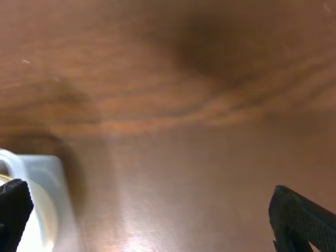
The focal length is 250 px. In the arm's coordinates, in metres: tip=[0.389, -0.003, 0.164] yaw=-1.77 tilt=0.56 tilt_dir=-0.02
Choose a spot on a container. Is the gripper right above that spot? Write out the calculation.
Container: pixel (50, 170)
Where the gripper would land: (166, 165)
Offset right in the picture ~ -0.130 m
Offset up in the picture ~ -0.007 m
Picture right, in the arm's axes = (cos(yaw), sin(yaw)) = (cos(-1.77), sin(-1.77)) = (-0.198, -0.980)
Picture up, in the arm's axes = (-sin(yaw), cos(yaw)) = (0.980, -0.198)
Move = offset right * picture right + offset up * picture up = -0.130 * (-0.198, -0.980) + (-0.007) * (0.980, -0.198) = (0.019, 0.129) m
New position = tip + move = (0.389, -0.003) + (0.019, 0.129) = (0.408, 0.126) m
Distance to move = sqrt(0.019**2 + 0.129**2) = 0.130 m
Lined up (within 0.02 m)? 0.130 >= 0.02, so no
